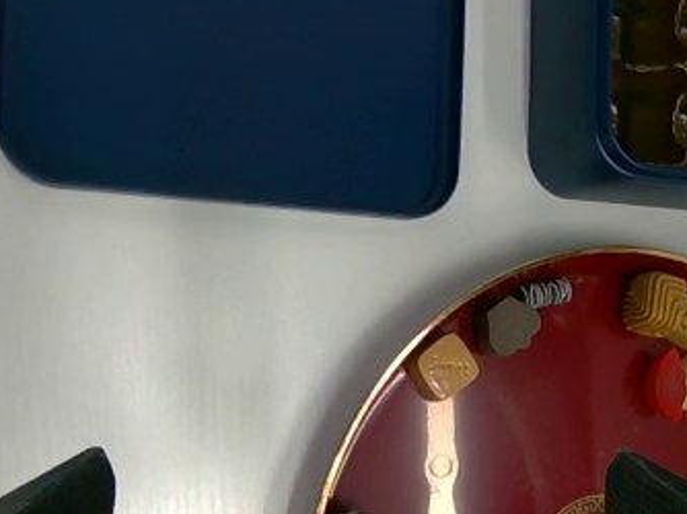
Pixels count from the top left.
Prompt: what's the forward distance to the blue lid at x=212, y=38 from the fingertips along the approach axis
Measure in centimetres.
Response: 23.4 cm

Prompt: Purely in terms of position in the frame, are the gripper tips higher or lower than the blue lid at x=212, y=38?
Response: lower

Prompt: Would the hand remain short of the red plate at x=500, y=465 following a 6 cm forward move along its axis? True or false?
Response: true

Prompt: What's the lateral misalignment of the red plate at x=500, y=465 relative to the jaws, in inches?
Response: 2.4 in to the right

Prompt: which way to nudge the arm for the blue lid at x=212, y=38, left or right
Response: left

